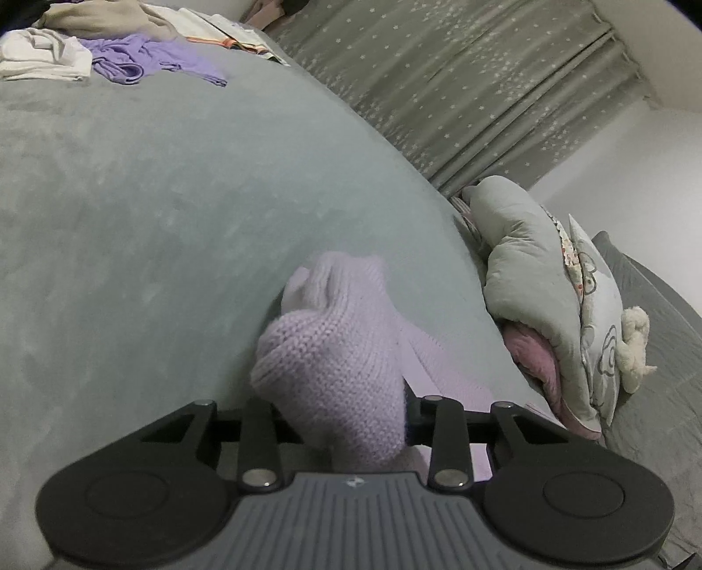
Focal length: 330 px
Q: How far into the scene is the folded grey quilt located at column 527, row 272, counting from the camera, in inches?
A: 28.9 in
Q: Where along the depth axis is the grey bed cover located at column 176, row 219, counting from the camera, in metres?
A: 0.221 m
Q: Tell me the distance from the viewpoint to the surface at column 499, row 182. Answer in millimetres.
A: 1104 mm
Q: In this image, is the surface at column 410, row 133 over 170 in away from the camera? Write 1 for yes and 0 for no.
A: 0
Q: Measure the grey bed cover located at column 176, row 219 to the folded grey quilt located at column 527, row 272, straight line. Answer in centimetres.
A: 76.7 cm
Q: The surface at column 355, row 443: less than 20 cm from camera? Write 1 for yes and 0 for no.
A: 1
